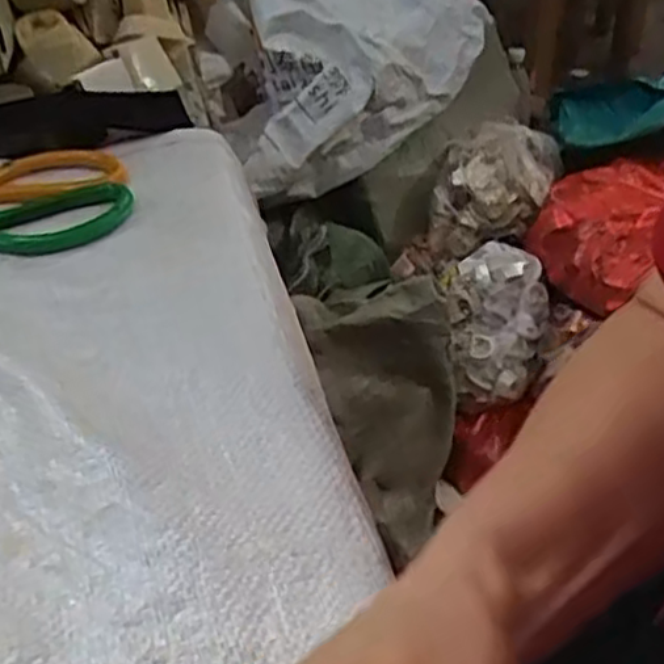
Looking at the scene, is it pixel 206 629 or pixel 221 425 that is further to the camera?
pixel 221 425

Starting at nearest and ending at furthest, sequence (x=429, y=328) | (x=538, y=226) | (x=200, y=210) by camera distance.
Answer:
(x=200, y=210) < (x=429, y=328) < (x=538, y=226)

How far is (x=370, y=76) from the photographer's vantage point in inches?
51.14

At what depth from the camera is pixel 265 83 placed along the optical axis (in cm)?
137.4

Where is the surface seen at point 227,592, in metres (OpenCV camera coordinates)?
(-0.036, 0.090, 0.298)

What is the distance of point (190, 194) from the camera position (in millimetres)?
522

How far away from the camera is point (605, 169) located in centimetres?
129.5

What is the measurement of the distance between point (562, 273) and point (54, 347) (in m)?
0.914

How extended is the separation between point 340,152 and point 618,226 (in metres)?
0.433

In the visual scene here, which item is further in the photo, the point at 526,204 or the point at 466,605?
the point at 526,204

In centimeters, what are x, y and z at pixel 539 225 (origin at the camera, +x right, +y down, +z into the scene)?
(30.7, -15.8, 125.7)

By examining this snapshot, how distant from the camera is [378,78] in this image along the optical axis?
1299 millimetres

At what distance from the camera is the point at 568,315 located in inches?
47.90

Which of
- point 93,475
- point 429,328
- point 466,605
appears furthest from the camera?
point 429,328

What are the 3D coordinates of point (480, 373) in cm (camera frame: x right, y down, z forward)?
(20.4, 5.6, 116.8)

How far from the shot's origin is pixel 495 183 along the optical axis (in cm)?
129.6

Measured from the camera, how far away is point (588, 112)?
1.340 m

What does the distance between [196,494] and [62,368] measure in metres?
0.103

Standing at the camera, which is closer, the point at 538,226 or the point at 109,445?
the point at 109,445

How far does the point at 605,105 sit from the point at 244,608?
124.3 centimetres

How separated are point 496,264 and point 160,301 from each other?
82.7 cm

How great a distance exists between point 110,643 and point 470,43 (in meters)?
1.240

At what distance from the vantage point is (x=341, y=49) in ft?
4.226
